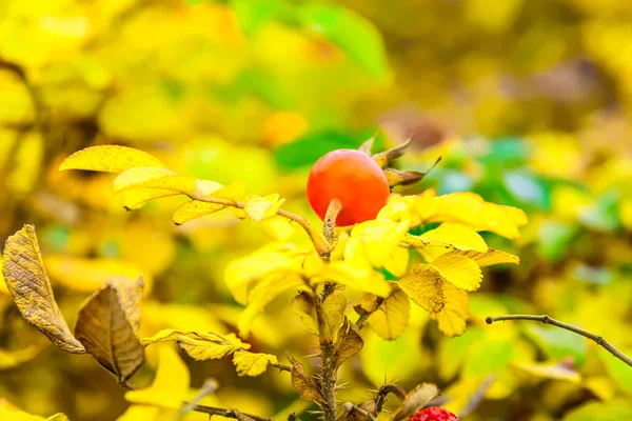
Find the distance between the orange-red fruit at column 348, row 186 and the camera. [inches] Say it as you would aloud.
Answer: twelve inches
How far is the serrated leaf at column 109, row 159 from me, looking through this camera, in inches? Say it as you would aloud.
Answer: twelve inches
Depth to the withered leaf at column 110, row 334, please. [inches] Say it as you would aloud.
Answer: twelve inches
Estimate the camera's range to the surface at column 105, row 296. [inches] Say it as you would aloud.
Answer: eleven inches
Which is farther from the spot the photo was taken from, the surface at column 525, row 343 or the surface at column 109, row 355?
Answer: the surface at column 525, row 343
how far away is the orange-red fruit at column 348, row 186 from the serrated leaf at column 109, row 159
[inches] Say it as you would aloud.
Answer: three inches
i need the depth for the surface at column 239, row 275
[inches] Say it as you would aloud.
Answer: eleven inches
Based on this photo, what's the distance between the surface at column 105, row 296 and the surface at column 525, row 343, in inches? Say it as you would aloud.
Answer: nine inches
